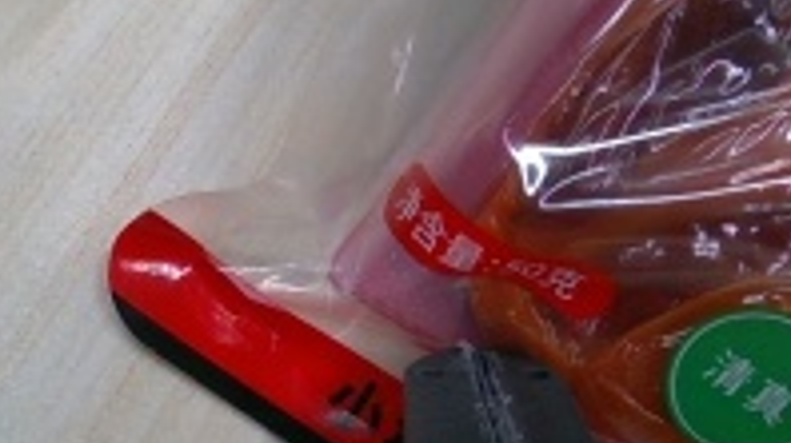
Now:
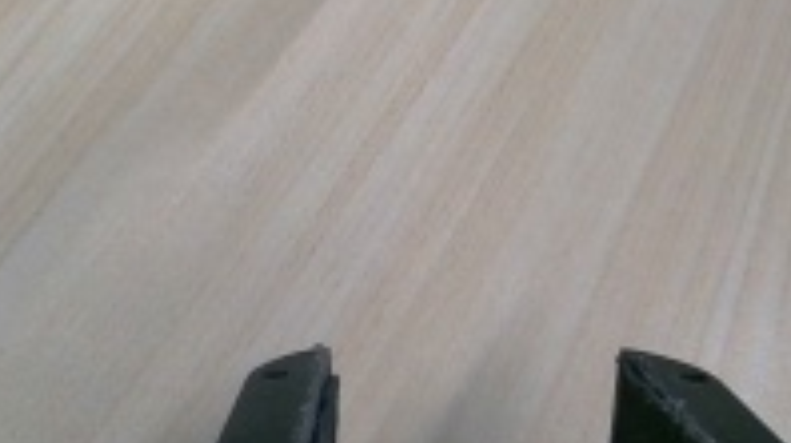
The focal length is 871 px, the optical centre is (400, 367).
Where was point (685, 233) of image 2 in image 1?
hidden
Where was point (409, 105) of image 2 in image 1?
[231, 61]
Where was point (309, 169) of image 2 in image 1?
[103, 141]
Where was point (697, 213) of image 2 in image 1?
hidden
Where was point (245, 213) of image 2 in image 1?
[20, 198]
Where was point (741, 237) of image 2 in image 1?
hidden
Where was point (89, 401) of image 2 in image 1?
out of view
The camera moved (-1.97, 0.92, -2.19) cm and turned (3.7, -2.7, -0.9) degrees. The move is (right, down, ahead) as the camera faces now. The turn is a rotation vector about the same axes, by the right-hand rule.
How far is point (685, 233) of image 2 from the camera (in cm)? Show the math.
Same point in image 1: hidden, so can't triangulate
Depth by eye: about 15.1 cm
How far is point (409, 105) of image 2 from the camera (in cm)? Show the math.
Same point in image 1: (231, 61)
Lens distortion: small
Corrected for the turn = (231, 61) rotated by (-3.7, 2.7, 0.9) degrees = (280, 123)
Parallax in x = 280 - 409 = -129 px
Pixels from centre = 280 - 400 = -120 px
Depth = (focal length * move right - pixels from centre * move ahead) / parallax = (871 * (-1.97) - (-120) * (-2.19)) / (-129) = (-1715.87 - 262.8) / (-129) = -1978.67 / (-129) = 15.3 cm
